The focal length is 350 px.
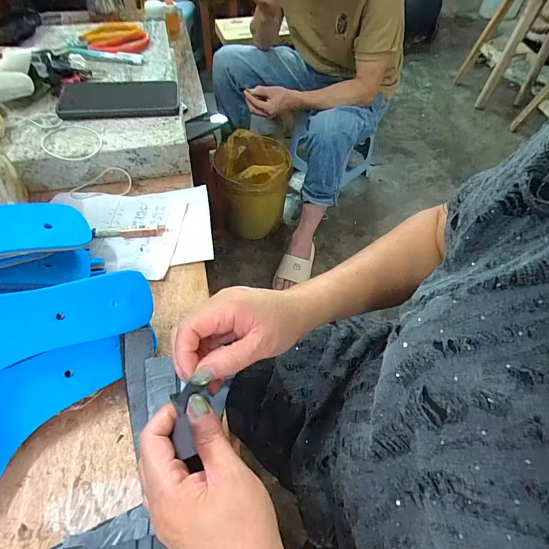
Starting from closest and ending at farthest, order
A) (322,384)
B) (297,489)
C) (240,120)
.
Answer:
1. (297,489)
2. (322,384)
3. (240,120)

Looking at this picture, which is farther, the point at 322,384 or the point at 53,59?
the point at 53,59

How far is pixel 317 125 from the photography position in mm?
968

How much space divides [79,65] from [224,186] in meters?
0.62

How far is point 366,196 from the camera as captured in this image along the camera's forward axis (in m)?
1.54

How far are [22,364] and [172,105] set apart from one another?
0.38 metres

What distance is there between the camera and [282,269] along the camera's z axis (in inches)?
47.50

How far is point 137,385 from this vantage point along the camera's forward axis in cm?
32.0

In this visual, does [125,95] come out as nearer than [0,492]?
No

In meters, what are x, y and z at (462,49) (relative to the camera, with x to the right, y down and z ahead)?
(1.226, -1.467, 2.273)

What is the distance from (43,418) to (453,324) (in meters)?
0.33

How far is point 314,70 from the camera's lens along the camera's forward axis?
3.847 ft

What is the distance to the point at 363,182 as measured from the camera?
5.111ft

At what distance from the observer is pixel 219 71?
1136 mm

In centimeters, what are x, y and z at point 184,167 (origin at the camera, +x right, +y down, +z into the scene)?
(-13.0, -15.4, 50.1)

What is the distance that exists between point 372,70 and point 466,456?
3.563 feet

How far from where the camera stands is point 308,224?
1.18 meters

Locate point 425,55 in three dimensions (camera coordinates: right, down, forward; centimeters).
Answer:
(93.6, -136.2, 216.3)

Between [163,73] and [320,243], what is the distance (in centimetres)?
89.6

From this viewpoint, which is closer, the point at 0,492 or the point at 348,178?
the point at 0,492

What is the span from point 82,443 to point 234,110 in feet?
4.23

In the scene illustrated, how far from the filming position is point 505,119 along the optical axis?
190.1cm

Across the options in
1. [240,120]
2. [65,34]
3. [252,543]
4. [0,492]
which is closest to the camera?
[252,543]
